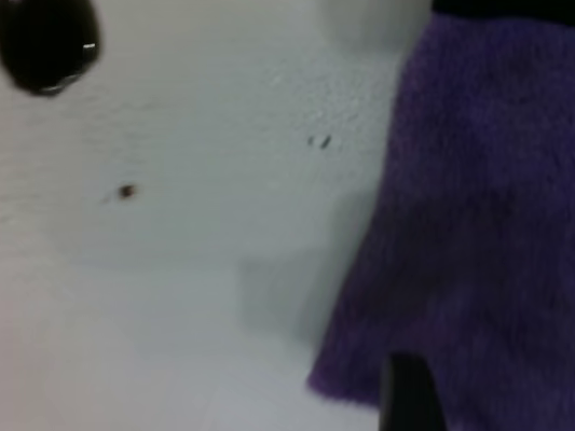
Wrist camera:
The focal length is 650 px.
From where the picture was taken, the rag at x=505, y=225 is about 0.17 m away.
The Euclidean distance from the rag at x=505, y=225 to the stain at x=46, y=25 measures 0.13 m.
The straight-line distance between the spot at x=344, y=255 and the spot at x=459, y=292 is 0.03 m.
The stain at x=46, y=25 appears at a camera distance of 0.17 m.
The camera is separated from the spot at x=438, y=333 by 0.17 m.
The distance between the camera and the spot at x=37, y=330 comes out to 0.19 m.
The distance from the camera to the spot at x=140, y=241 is 0.18 m.
